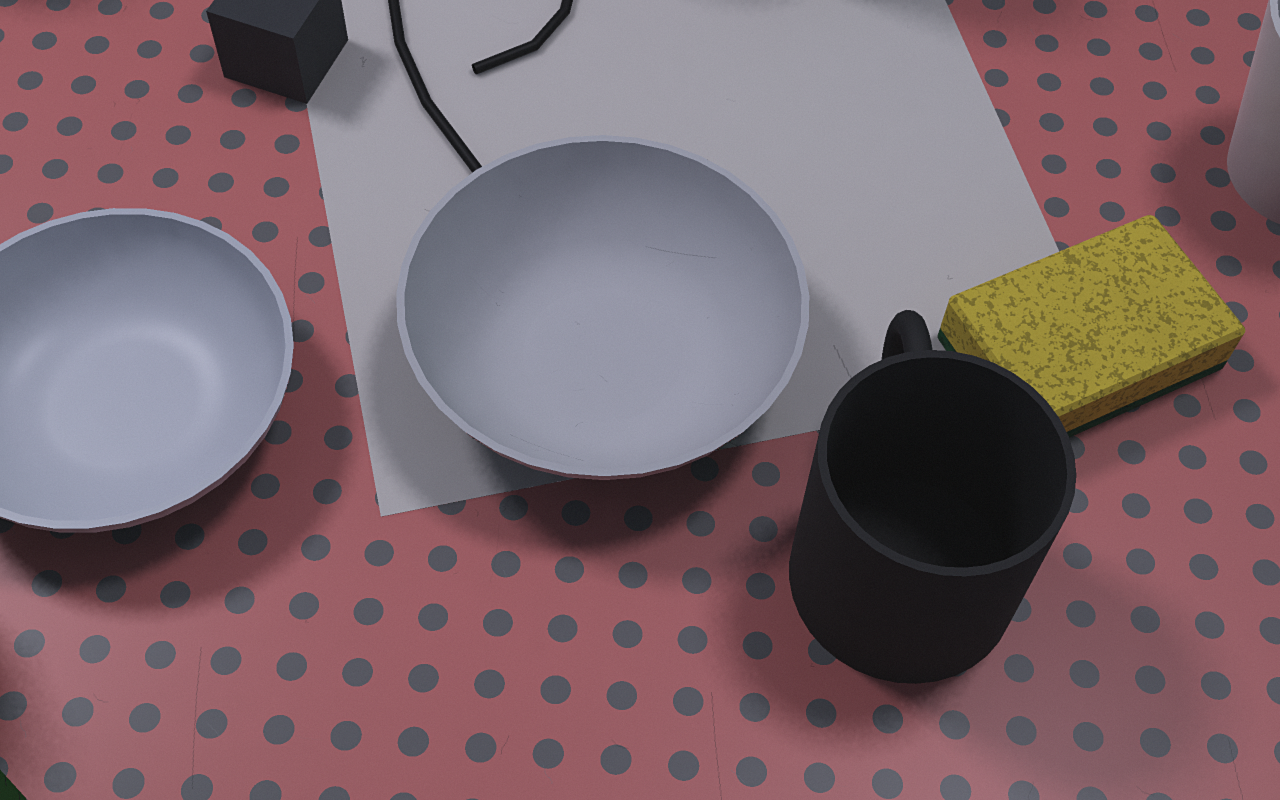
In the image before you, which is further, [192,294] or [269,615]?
[192,294]

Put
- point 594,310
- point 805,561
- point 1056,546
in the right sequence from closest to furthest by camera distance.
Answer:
point 805,561 → point 1056,546 → point 594,310

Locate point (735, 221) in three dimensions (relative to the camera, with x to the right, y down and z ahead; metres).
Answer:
(0.038, -0.071, 0.668)

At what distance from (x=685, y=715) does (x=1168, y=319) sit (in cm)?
24.6

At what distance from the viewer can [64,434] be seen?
641mm

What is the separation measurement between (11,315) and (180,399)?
0.247 feet

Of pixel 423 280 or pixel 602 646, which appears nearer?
pixel 602 646

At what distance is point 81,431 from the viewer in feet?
2.106

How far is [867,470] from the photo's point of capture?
2.070 feet

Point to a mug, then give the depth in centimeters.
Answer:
[928,498], 63.7 centimeters

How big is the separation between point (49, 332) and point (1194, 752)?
0.461m

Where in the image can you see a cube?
(278, 42)

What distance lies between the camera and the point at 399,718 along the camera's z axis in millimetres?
590

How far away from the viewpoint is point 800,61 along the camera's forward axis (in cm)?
75.6

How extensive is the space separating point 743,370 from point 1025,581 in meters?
0.149

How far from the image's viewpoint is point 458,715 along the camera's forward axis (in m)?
0.591

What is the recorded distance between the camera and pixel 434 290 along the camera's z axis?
0.651m

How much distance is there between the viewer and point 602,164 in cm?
67.7

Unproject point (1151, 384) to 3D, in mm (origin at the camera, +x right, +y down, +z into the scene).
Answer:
(199, -6, 650)
